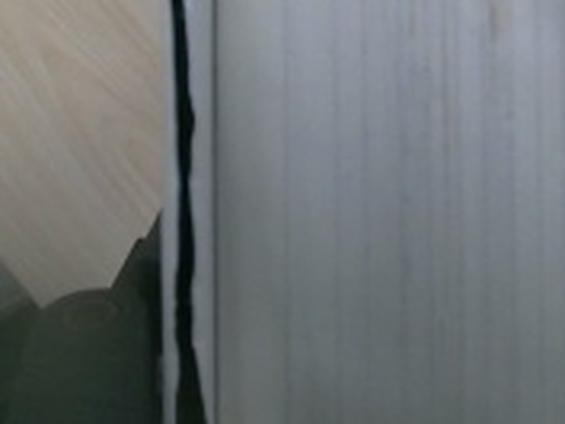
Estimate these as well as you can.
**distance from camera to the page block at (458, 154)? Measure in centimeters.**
6.2 centimeters.

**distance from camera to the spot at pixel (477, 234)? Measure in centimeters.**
6.2 centimeters.

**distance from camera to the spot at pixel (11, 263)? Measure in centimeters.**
29.8 centimeters.

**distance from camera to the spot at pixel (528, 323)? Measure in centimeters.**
6.2 centimeters.

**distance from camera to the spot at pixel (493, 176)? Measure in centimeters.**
6.2 centimeters.

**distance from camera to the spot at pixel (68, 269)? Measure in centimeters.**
29.6 centimeters.

